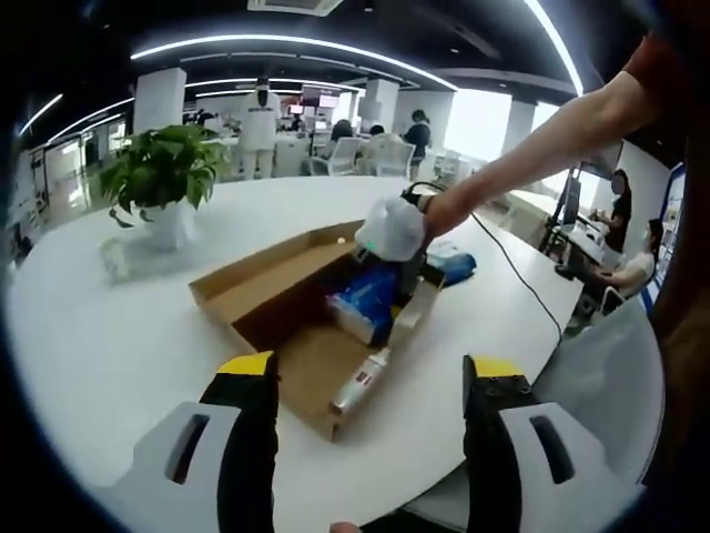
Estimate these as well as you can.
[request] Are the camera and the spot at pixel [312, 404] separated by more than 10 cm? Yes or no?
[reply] yes
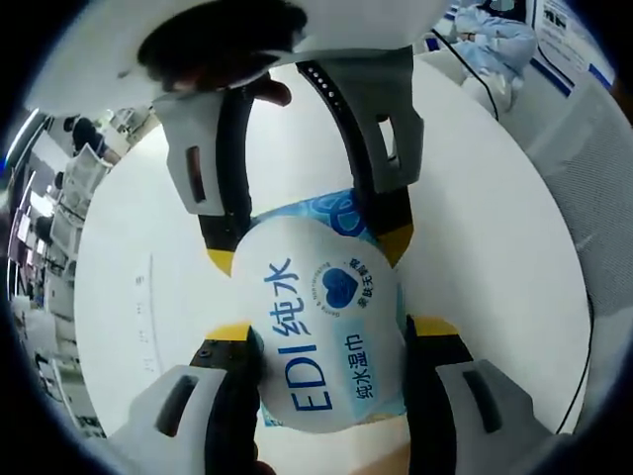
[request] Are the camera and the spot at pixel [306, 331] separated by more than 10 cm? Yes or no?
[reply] no
